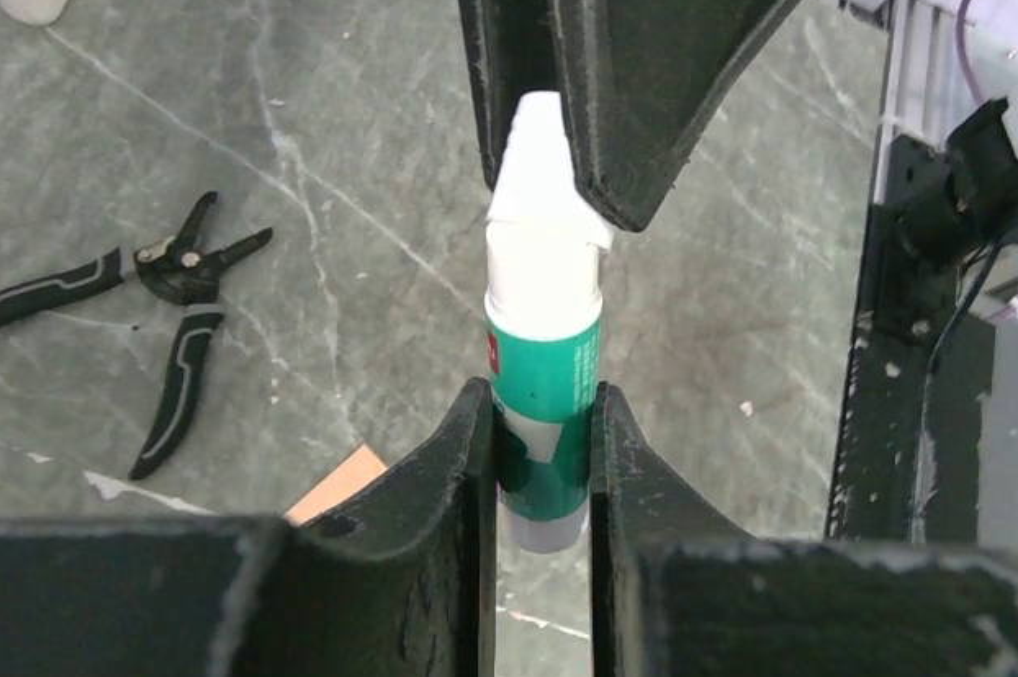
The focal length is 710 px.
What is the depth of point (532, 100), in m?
0.105
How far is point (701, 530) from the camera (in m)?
0.073
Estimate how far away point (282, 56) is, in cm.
49.5
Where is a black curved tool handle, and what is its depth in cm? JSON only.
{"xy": [58, 290], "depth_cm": 39.2}
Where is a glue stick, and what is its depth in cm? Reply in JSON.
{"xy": [549, 237], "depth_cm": 10.2}
